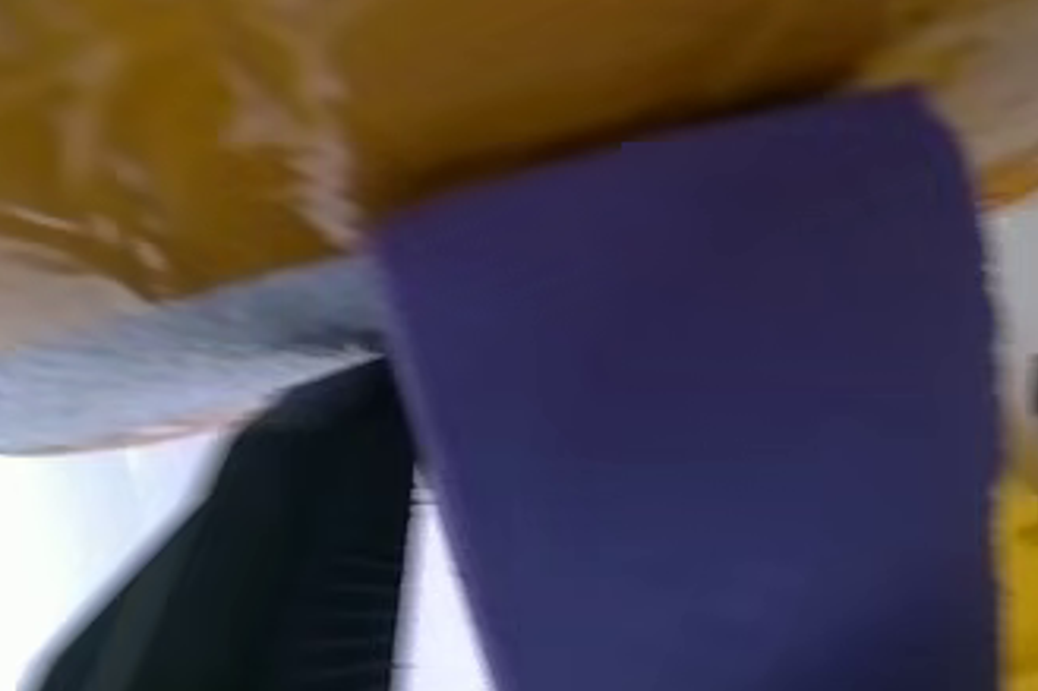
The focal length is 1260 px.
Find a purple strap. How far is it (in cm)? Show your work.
Location: (698, 544)
Edges: (478, 636), (994, 478)
Size in pixels = √((994 − 478)² + (636 − 478)²) = 540 px
True size ≈ 3.3 cm
Depth = focal length × true size / size in pixels = 1260 × 3.3 / 540 = 7.7 cm
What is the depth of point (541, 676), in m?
0.075
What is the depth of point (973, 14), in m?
0.072
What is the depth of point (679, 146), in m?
0.071
